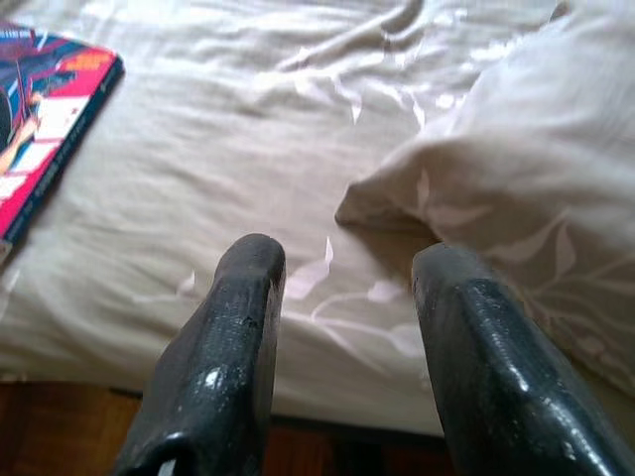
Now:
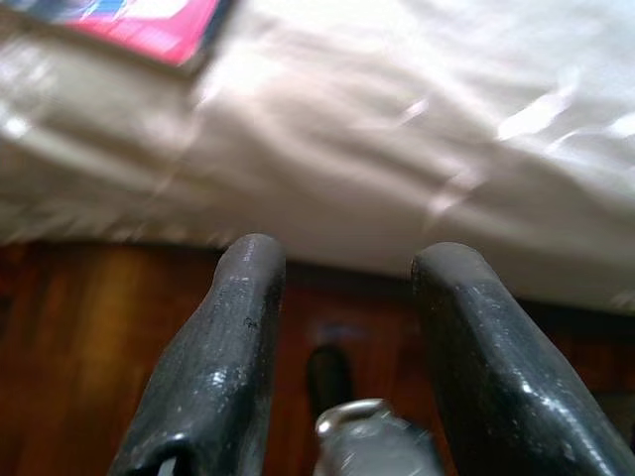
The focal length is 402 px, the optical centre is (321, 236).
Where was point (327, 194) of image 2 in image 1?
[118, 361]
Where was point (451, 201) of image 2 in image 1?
hidden
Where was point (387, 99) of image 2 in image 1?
[170, 274]
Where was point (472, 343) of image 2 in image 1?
on the gripper
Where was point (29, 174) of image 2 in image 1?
out of view
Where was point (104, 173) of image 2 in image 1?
out of view
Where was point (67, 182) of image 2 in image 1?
out of view
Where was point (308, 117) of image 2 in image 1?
[100, 293]
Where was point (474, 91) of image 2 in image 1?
hidden
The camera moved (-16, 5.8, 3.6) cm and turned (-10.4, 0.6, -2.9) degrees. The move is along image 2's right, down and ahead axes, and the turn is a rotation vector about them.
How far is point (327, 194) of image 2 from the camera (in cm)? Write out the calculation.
Match in image 1: (118, 361)
Lens distortion: small
Without the rotation = (118, 361) rotated by (10.4, -0.6, 2.9) degrees = (116, 275)
Shift in x = 116 - 327 = -211 px
Pixels from centre = 116 - 321 = -205 px
Depth = (focal length · move right - pixels from centre · move ahead) / shift = (402 · (-16) - (-205) · 3.6) / (-211) = (-6432 - (-738)) / (-211) = -5694 / (-211) = 27.0 cm
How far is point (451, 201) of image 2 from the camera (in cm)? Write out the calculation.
Match in image 1: hidden, so can't triangulate
Estimated depth ≈ 26.2 cm
